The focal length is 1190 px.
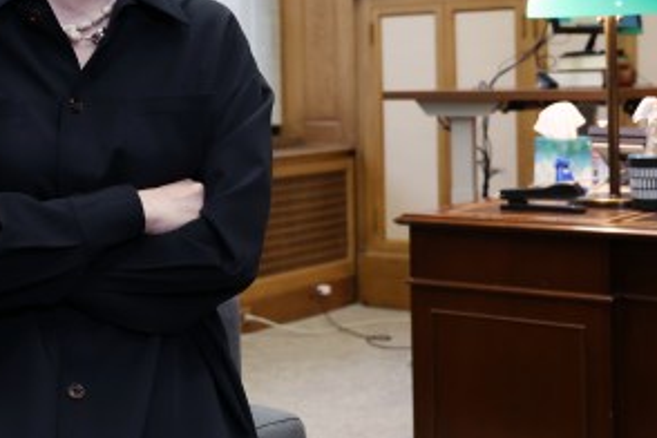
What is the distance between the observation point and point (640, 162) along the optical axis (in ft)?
8.93

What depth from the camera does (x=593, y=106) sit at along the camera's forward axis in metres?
3.32

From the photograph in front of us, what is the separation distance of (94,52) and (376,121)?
4.30m

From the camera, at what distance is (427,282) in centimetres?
273

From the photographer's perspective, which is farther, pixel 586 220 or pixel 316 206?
pixel 316 206

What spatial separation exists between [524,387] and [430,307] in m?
0.27

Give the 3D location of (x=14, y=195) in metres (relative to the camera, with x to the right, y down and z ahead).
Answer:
(-0.34, -0.02, 1.28)

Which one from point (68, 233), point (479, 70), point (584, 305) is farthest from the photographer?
point (479, 70)

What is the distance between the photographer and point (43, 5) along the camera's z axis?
1.34 metres

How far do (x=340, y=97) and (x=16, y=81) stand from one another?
14.6 ft

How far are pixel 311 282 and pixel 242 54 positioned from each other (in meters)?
4.03

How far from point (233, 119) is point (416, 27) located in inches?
163

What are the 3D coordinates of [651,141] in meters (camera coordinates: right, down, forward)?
(0.73, -0.18, 2.76)

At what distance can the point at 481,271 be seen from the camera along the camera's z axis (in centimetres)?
267

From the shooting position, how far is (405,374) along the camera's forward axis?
4.43 meters

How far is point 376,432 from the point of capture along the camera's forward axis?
147 inches

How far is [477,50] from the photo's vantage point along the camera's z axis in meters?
5.30

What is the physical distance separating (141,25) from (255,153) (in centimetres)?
21

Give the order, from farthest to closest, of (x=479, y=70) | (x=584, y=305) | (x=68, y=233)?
(x=479, y=70) > (x=584, y=305) > (x=68, y=233)

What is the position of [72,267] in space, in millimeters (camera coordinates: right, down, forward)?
(-277, 53, 1278)

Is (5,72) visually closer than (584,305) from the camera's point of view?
Yes

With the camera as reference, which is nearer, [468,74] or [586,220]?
[586,220]

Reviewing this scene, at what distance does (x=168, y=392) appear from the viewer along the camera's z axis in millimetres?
1343
